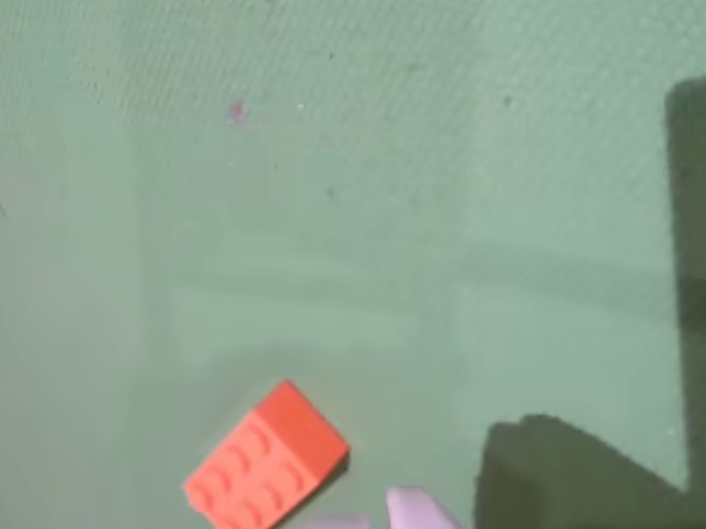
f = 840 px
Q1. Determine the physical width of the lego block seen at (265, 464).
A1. around 1.8 centimetres

